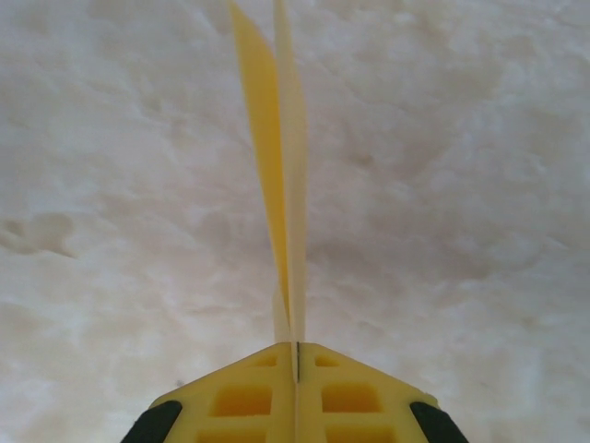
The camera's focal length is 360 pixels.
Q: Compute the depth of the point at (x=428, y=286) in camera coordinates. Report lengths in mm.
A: Around 257 mm.
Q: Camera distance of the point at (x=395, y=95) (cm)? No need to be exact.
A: The point at (x=395, y=95) sits about 28 cm away.
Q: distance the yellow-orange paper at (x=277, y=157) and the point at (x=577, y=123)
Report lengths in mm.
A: ~258 mm
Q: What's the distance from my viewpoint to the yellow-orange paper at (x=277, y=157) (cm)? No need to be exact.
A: It's 27 cm away.
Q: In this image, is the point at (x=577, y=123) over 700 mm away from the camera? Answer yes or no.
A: no
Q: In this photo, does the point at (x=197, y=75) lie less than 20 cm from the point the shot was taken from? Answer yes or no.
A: no
